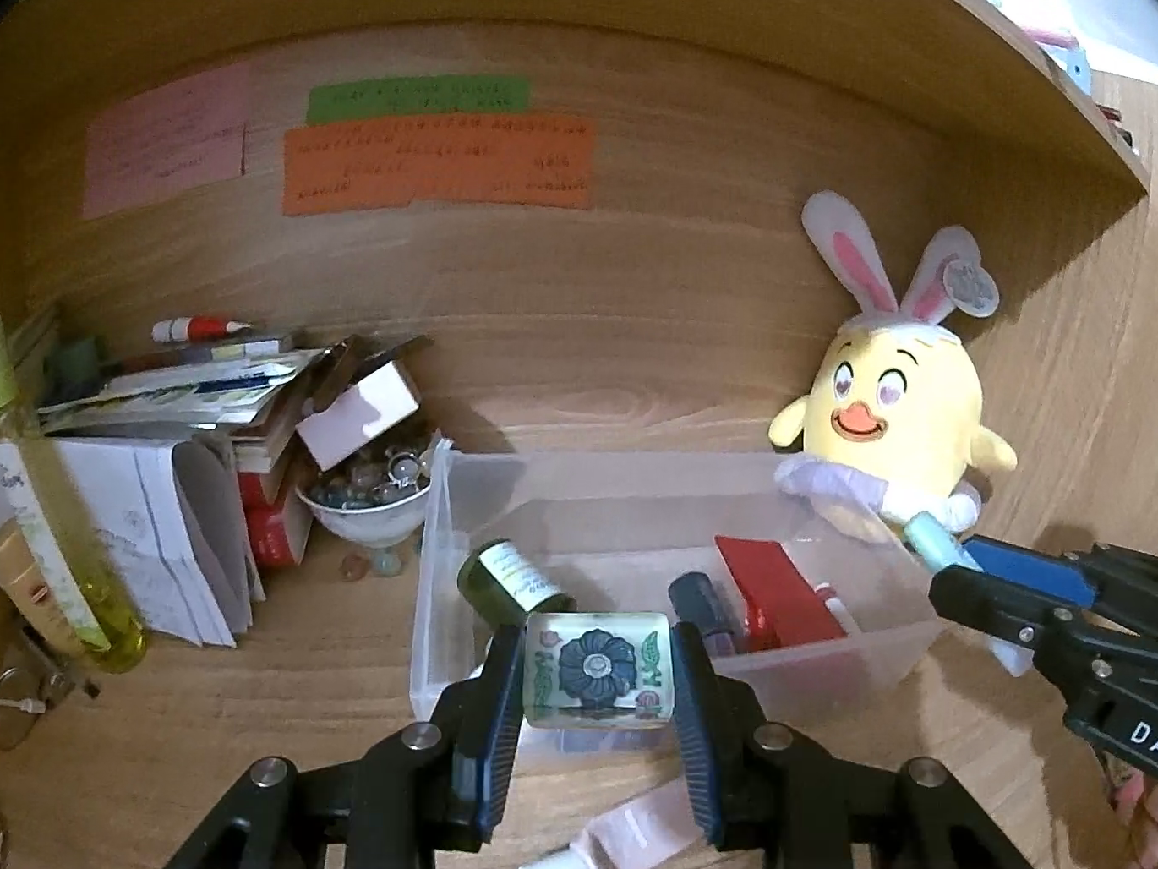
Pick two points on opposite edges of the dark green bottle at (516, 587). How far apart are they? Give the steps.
True span ~ 3.7 cm
Edge pixels: (486, 622), (536, 567)
Span in pixels = sqrt((536 - 486)**2 + (622 - 567)**2) = 74 px
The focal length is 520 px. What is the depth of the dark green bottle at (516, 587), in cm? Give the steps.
Distance from the camera = focal length * true span / span in pixels = 520 * 3.7 / 74 = 26.0 cm
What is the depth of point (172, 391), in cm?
20.4
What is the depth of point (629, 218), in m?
0.32
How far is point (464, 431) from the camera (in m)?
0.38
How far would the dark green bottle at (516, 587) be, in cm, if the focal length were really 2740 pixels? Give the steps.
Distance from the camera = focal length * true span / span in pixels = 2740 * 3.7 / 74 = 137.0 cm
